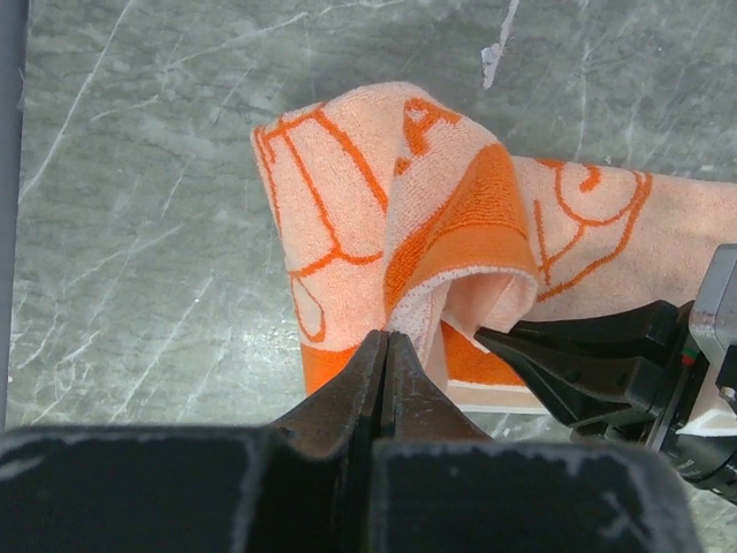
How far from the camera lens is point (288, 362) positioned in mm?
367

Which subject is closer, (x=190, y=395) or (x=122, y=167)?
(x=122, y=167)

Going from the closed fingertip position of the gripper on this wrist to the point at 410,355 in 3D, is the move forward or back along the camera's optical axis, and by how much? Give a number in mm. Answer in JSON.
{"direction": "back", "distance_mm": 33}

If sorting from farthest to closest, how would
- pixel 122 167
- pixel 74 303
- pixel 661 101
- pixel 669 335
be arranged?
pixel 74 303 > pixel 122 167 > pixel 661 101 > pixel 669 335

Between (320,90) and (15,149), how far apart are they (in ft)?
0.714

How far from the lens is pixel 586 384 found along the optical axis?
0.765ft

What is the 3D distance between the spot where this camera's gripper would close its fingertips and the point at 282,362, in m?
0.233

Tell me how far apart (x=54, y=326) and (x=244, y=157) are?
18.6 centimetres

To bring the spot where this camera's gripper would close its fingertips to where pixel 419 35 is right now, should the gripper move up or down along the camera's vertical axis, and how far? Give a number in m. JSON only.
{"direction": "up", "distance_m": 0.166}

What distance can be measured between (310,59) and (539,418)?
0.299 metres

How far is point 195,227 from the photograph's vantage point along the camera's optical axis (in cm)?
34.4

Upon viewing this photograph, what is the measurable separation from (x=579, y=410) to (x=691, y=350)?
0.242 feet

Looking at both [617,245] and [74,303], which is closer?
[617,245]

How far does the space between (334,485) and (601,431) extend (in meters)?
0.243

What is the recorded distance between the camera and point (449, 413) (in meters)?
0.083

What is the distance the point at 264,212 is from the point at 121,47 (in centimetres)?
12.9

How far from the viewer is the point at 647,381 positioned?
0.681 ft

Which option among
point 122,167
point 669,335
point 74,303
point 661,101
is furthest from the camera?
point 74,303

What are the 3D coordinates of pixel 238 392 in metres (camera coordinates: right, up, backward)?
(-0.095, -0.085, -0.376)

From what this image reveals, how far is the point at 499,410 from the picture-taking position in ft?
1.194

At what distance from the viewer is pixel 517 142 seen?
31.6 centimetres

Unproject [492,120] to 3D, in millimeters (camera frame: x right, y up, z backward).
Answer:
(80, 100, -313)

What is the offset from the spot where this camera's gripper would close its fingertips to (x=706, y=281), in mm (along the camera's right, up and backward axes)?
(119, 16, -26)

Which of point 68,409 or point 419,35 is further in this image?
point 68,409

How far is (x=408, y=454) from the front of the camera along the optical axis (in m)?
0.033

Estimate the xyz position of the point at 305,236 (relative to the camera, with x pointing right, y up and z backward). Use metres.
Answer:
(-0.032, 0.021, -0.267)

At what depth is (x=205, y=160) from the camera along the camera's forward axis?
0.332 m
